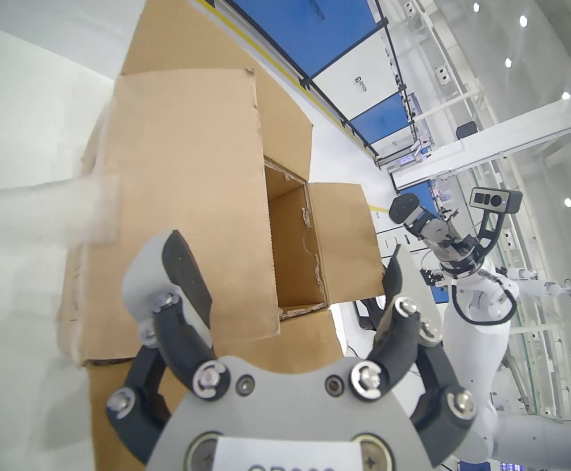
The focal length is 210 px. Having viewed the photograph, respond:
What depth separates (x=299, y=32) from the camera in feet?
6.749

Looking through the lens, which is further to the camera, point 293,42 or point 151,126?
point 293,42

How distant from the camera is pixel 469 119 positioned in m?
5.738

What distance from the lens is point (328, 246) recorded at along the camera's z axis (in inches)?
14.99

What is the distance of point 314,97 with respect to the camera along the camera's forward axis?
9.575 ft

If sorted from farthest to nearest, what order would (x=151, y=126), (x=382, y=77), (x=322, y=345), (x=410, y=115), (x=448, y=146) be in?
(x=448, y=146), (x=410, y=115), (x=382, y=77), (x=322, y=345), (x=151, y=126)

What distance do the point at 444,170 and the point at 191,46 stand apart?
732.0 cm

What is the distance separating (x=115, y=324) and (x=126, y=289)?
88 millimetres

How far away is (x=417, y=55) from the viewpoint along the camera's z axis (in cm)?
512.8

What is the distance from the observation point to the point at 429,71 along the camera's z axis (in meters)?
5.342

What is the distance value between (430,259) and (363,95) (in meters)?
2.584

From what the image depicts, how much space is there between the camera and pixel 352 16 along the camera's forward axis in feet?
6.524

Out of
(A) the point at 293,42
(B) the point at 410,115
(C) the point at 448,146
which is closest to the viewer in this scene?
(A) the point at 293,42

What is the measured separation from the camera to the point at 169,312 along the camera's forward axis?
0.237 ft

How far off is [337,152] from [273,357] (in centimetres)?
329.4

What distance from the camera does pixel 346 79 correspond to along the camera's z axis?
9.150 ft

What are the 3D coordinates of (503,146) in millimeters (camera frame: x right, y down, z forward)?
(5333, -2226, 4942)

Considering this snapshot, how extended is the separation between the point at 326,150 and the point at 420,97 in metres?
5.106

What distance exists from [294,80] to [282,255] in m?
2.815

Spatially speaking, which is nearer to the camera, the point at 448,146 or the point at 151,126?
the point at 151,126

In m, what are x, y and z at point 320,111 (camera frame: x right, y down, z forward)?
(0.402, -1.745, 2.964)

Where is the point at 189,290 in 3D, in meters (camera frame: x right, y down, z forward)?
(-0.042, 0.022, 0.086)
